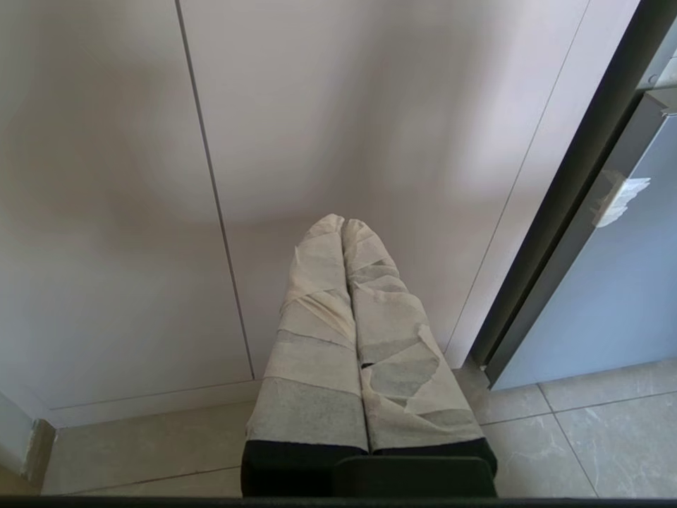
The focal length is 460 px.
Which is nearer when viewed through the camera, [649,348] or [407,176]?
[407,176]

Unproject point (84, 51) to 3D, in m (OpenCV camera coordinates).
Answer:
(-0.256, -0.204, 0.448)

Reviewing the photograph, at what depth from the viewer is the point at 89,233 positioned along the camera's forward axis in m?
0.616

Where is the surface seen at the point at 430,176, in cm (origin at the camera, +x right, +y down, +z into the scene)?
(13.1, -11.4, 69.4)

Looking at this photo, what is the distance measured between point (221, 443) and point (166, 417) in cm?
14.8

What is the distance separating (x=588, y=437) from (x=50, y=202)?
120.0 centimetres

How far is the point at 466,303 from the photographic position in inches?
38.57

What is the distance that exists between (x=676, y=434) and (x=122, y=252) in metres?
1.269

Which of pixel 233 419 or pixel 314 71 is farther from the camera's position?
pixel 233 419

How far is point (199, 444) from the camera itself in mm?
1026

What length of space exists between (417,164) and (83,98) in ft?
1.416

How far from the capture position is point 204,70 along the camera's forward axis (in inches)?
19.48

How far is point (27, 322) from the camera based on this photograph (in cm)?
71.2

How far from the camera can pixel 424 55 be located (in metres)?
0.547

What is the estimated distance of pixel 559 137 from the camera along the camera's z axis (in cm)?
70.0

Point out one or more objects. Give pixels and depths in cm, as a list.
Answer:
- beige cabinet doors [131,177]: 56.8 cm

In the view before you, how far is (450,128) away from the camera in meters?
0.636

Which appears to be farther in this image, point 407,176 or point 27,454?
point 27,454
